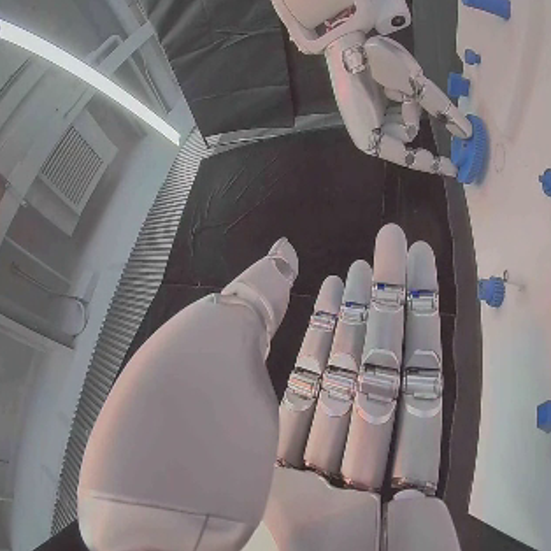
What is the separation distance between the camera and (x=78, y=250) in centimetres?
163.2

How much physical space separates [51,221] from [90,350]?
972 millimetres

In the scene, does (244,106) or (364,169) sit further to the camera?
(244,106)

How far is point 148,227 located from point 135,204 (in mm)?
423

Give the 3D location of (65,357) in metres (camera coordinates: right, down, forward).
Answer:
(-1.733, 0.465, 1.426)

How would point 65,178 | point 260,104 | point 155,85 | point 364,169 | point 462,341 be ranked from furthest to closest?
point 155,85, point 65,178, point 260,104, point 364,169, point 462,341

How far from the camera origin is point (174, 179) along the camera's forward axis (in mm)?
1742

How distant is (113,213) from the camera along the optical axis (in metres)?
1.82

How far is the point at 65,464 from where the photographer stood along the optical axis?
1.13 meters

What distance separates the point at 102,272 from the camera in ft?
5.54

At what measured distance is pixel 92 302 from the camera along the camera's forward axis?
1598 mm

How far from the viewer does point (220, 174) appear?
4.400ft

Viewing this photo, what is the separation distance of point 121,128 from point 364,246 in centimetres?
239.5

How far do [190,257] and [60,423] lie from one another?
1.62 meters

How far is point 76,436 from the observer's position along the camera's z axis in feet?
3.89

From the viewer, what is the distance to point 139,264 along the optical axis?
1.53m

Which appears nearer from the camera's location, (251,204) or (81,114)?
(251,204)

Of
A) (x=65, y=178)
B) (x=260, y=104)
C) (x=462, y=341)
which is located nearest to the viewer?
(x=462, y=341)

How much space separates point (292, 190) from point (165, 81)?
7.692ft

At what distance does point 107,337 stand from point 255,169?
135.2 centimetres

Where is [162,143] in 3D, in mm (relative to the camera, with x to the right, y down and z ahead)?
(-1086, -1098, 2109)

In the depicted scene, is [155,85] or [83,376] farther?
[155,85]

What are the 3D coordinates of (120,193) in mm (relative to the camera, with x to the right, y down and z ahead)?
(-1400, -660, 1883)
